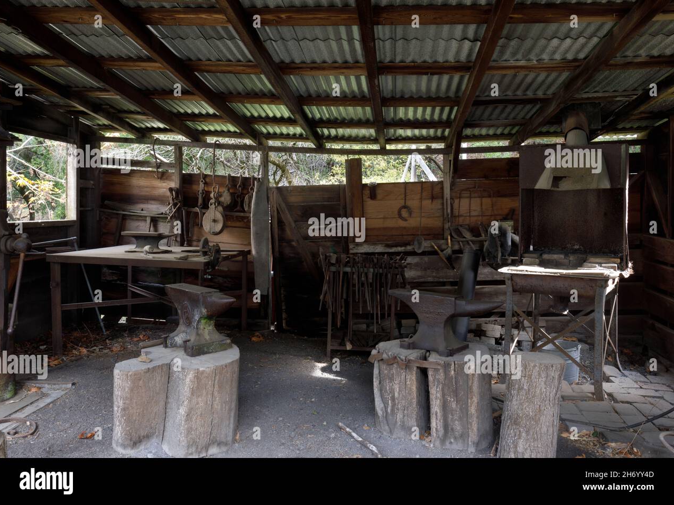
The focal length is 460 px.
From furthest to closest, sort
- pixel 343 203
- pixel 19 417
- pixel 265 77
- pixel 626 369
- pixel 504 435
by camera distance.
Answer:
pixel 343 203 > pixel 626 369 > pixel 265 77 > pixel 19 417 > pixel 504 435

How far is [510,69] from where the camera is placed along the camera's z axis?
181 inches

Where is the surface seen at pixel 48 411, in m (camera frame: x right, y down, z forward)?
(-2.69, 1.48, 4.28)

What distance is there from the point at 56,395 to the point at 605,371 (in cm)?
624

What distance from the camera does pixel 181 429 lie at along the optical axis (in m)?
3.43

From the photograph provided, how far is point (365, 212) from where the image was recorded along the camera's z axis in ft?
23.1

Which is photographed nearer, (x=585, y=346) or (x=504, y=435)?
(x=504, y=435)

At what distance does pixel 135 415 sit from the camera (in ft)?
11.2

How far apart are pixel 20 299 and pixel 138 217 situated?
6.99ft

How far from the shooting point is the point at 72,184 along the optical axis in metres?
6.94

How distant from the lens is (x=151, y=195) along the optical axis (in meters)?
7.52

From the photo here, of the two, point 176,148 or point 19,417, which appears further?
point 176,148

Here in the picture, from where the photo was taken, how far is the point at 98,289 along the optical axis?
755 cm

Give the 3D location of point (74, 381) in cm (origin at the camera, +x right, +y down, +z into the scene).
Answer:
(-281, 138, 493)

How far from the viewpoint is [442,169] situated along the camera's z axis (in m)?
6.98

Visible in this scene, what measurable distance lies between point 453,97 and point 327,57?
1780 mm

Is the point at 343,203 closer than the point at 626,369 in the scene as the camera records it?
No

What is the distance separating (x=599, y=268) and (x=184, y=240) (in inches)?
226

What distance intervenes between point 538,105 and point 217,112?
4105 mm

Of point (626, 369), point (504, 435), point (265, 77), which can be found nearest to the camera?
point (504, 435)

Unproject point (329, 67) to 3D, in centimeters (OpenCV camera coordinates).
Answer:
(-8, -190, 474)

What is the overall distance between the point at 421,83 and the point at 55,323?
5.28m

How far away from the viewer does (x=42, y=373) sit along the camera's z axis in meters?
5.13
